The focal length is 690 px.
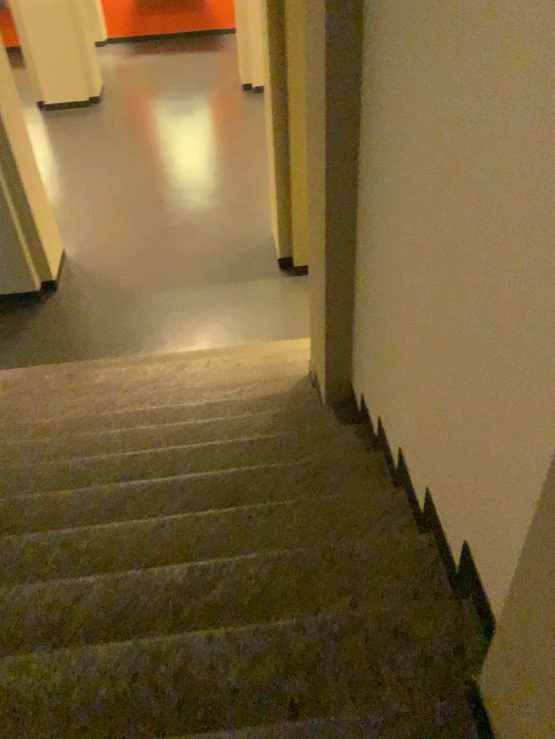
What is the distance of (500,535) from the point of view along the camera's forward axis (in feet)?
4.78

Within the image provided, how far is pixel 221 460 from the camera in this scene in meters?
2.90

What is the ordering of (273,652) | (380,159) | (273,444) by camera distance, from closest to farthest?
(273,652) → (380,159) → (273,444)

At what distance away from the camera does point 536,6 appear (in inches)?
40.4

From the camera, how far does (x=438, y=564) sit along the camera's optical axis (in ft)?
6.47

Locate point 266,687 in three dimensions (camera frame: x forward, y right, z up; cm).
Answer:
(157, -2, -72)

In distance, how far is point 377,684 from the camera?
156 cm

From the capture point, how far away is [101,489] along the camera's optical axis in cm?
271

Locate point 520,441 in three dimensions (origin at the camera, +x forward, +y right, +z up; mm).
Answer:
(1276, 449, -133)

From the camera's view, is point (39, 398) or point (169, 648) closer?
point (169, 648)

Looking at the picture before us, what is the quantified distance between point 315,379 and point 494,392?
205 cm

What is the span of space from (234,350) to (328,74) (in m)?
2.74

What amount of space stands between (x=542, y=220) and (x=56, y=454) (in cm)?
257

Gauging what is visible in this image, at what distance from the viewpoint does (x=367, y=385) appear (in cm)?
281

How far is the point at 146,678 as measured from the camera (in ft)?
5.31

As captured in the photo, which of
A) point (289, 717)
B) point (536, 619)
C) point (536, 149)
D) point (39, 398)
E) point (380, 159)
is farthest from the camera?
point (39, 398)

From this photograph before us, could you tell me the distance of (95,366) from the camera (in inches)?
189

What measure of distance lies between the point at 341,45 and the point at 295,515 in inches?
62.0

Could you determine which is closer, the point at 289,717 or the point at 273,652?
the point at 289,717

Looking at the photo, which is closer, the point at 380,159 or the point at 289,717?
the point at 289,717

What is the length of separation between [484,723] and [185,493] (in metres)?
1.52

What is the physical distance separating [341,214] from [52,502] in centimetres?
158

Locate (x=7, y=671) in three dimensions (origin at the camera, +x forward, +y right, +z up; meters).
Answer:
(1.67, -0.65, -0.73)
